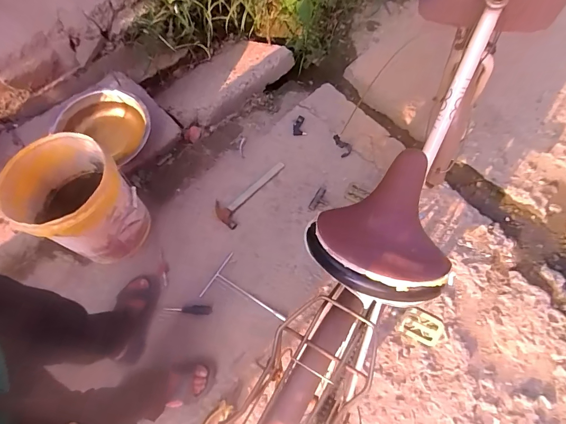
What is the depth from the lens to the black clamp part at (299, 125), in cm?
152.0
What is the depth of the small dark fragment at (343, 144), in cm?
144.8
